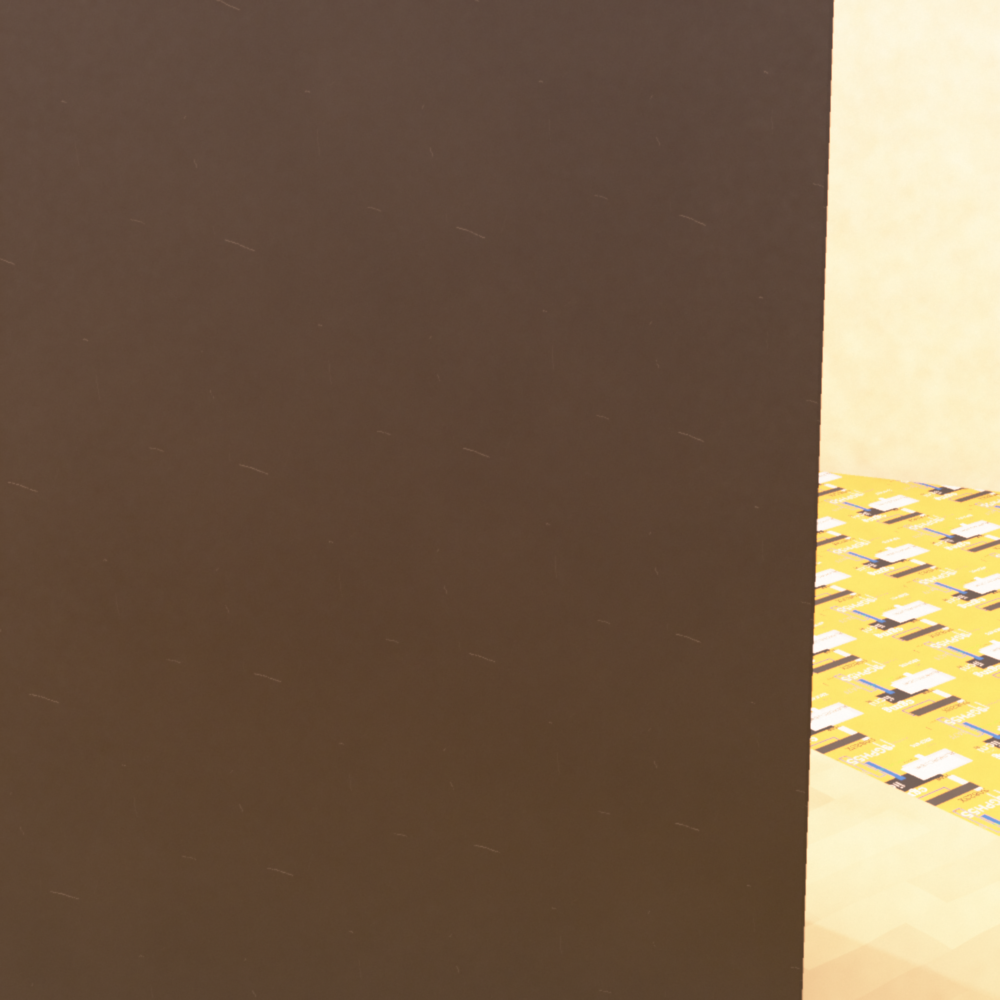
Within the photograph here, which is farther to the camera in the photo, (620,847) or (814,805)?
(814,805)

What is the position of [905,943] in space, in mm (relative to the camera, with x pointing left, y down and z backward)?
(-192, 210, -913)

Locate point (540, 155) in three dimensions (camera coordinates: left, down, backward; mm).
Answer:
(-14, -116, -650)

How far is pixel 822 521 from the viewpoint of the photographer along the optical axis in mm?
3479

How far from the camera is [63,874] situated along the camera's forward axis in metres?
0.70

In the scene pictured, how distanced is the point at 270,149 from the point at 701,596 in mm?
226

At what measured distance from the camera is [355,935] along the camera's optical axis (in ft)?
2.39

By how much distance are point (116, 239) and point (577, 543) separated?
0.638 feet

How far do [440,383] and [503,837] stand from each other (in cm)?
17.9

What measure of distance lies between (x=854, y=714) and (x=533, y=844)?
202.9cm

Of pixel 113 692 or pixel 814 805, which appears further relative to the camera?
pixel 814 805

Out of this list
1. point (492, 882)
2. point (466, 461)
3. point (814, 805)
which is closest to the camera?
point (466, 461)

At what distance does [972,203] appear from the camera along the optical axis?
11.430ft

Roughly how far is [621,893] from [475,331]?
23.1cm

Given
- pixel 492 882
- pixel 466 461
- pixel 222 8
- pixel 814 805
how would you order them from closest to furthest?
pixel 222 8, pixel 466 461, pixel 492 882, pixel 814 805

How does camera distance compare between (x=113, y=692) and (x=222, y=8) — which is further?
(x=113, y=692)

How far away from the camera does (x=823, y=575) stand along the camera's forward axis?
3217mm

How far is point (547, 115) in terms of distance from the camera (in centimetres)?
64.7

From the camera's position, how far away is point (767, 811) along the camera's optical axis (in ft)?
2.44

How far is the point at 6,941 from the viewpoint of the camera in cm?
70.2

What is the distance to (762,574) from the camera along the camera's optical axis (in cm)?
71.4

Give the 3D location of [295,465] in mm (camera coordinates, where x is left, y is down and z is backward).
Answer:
(71, -12, -667)

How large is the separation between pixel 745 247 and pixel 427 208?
4.46 inches
